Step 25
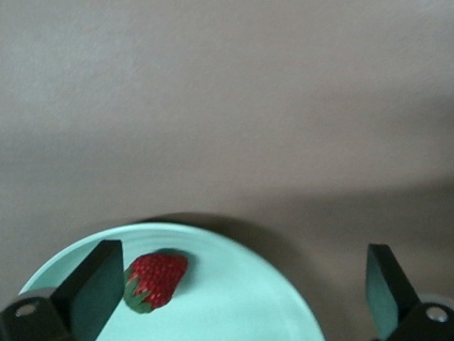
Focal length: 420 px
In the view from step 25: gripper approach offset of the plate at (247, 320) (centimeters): 8
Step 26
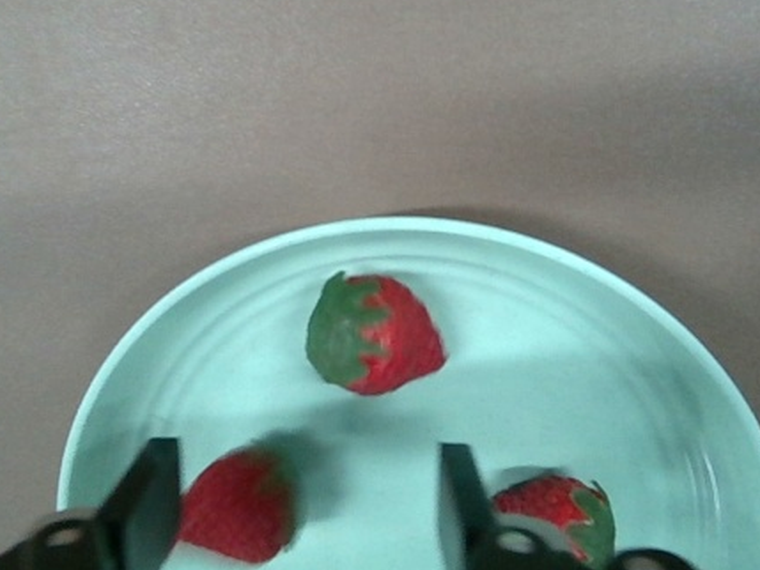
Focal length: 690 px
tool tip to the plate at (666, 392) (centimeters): 10
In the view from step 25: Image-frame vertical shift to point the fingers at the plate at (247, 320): down
